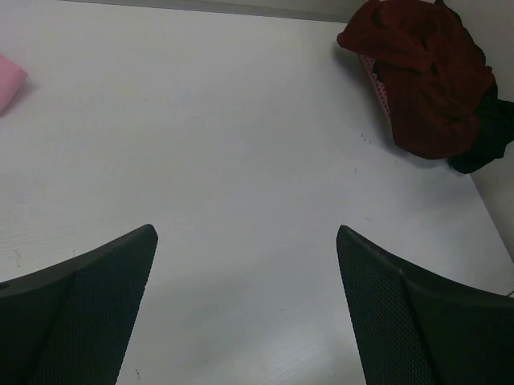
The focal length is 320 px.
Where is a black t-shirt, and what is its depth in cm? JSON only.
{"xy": [486, 136], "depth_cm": 61.6}
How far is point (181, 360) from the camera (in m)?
0.375
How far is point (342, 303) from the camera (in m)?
0.491
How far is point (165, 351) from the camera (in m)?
0.371
